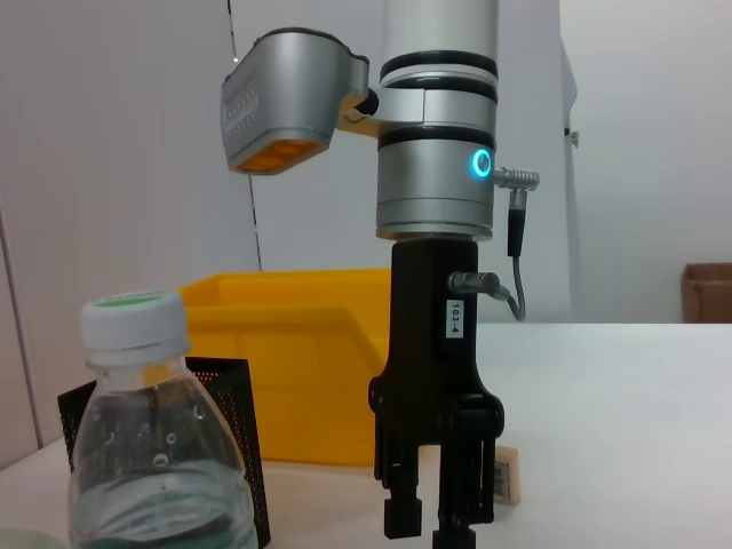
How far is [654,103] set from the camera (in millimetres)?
2539

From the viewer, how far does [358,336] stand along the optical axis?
454 mm

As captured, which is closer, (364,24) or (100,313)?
(100,313)

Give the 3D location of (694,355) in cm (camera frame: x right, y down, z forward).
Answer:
(31.2, 7.2, 65.3)

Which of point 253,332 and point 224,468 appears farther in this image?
point 253,332

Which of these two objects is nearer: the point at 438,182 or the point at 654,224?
the point at 438,182

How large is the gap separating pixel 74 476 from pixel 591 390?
1.523ft

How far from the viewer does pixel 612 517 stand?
40.0 cm

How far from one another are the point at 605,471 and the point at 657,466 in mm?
34

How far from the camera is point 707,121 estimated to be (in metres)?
2.501

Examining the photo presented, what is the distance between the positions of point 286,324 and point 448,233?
201 mm

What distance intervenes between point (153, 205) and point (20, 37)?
20.5 centimetres

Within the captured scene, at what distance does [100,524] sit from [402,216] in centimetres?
16.4

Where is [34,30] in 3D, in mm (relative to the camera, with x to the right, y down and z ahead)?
(-270, -207, 589)

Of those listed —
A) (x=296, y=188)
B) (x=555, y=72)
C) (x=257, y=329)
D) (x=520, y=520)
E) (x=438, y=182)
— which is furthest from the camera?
(x=296, y=188)

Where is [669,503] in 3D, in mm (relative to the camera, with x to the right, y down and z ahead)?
(180, 131, 408)

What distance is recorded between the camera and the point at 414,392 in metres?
0.306

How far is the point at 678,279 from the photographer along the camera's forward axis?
2.638 metres

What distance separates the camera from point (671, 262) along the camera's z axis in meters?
2.634

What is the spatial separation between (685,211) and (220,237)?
2.223 meters

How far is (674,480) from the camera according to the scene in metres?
0.434

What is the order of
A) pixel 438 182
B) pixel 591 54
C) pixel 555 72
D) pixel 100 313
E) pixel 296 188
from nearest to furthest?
pixel 100 313 → pixel 438 182 → pixel 555 72 → pixel 296 188 → pixel 591 54

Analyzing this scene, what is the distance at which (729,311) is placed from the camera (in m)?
2.366
